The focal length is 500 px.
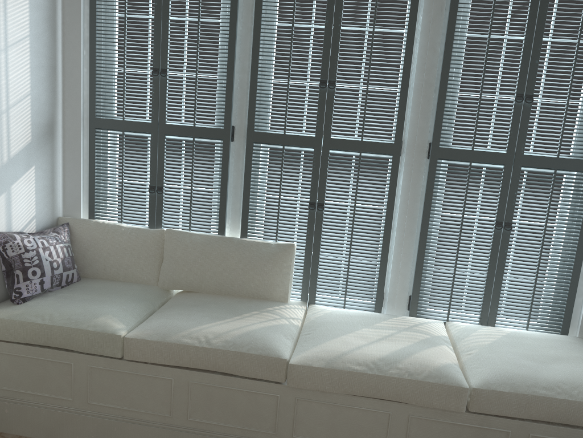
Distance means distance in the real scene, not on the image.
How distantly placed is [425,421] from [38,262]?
2.07 m

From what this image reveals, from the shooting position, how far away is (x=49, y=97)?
2.87 m

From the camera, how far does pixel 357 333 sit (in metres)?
2.51

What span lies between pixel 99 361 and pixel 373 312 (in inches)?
58.9

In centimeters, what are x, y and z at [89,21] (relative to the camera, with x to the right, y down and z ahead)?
(-118, -115, 293)

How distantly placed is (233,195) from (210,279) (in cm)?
51

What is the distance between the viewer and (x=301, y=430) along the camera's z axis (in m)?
2.30

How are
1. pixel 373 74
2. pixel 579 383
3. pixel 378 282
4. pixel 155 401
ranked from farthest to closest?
1. pixel 378 282
2. pixel 373 74
3. pixel 155 401
4. pixel 579 383

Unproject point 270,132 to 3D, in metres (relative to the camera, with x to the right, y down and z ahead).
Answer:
(-0.12, -0.50, 2.90)

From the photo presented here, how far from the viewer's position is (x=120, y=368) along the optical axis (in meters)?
2.39

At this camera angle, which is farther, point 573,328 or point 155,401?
point 573,328

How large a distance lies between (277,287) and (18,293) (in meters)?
1.34

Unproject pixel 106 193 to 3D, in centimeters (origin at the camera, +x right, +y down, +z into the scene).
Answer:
(-112, -15, 305)

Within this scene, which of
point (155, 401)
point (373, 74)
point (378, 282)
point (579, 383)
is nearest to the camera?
point (579, 383)

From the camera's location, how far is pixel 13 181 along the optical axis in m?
2.65

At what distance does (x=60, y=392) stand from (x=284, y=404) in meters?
1.11

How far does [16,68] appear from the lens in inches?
102

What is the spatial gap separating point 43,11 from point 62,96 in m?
0.47

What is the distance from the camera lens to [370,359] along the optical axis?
2.26 metres

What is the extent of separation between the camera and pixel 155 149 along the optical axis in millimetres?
2950

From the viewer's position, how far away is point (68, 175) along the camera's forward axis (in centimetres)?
309

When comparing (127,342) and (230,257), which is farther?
(230,257)

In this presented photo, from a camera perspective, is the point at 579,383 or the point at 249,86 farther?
the point at 249,86
